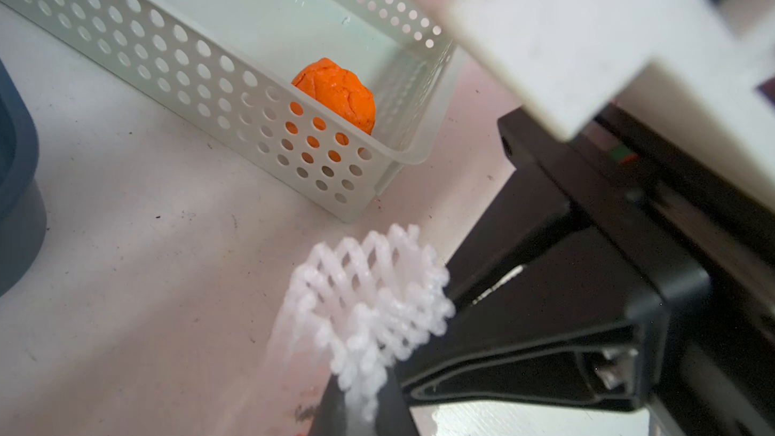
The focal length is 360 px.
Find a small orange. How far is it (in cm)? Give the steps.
Location: (325, 81)
Edges: (305, 67), (375, 113)
Size in the image = √((375 - 305)² + (113 - 67)²) = 84 px
Actual size ≈ 5.4 cm
Distance from the camera = focal length × actual size / size in the image = 360 × 5.4 / 84 = 23.1 cm
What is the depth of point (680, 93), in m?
0.049
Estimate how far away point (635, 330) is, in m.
0.075
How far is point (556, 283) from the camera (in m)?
0.084
